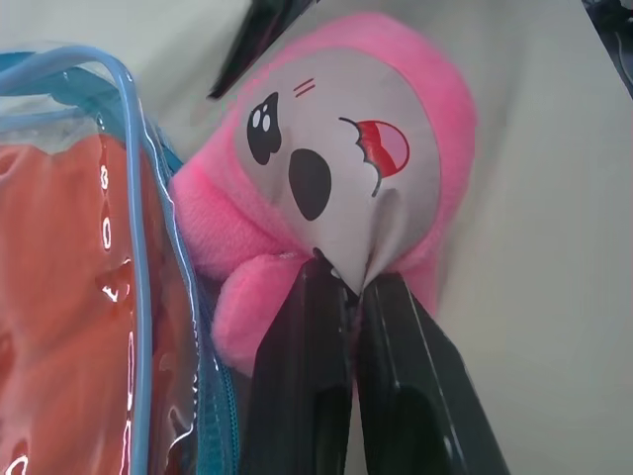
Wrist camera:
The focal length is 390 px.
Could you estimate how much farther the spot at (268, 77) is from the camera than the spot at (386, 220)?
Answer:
Estimated 0.026 metres.
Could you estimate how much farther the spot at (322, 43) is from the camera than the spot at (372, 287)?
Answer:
Estimated 0.028 metres.
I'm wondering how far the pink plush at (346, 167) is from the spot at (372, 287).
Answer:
I get 0.025 metres.
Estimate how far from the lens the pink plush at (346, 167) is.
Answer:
That's 0.079 metres.
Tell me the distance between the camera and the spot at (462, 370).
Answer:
Approximately 0.063 metres.
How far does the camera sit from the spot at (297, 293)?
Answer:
0.070 metres.
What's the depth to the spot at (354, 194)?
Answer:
Maybe 0.077 metres.
